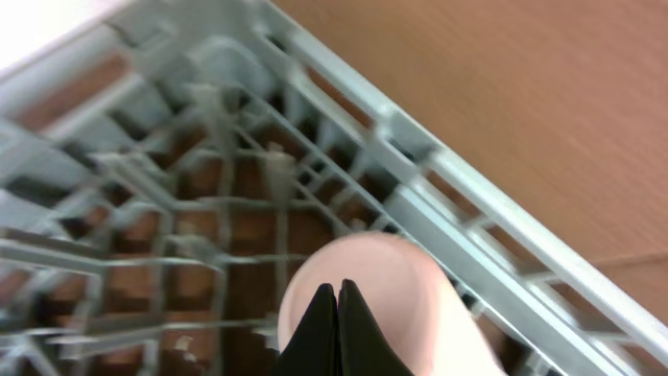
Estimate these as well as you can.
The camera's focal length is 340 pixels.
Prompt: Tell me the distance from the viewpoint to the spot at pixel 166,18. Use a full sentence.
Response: From the lens, the spot at pixel 166,18 is about 19.6 centimeters away.

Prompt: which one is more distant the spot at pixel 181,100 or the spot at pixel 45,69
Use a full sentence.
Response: Of the pair the spot at pixel 181,100 and the spot at pixel 45,69, the one farther out is the spot at pixel 181,100.

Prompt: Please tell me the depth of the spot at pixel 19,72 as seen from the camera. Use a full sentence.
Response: The spot at pixel 19,72 sits 15.9 centimeters from the camera.

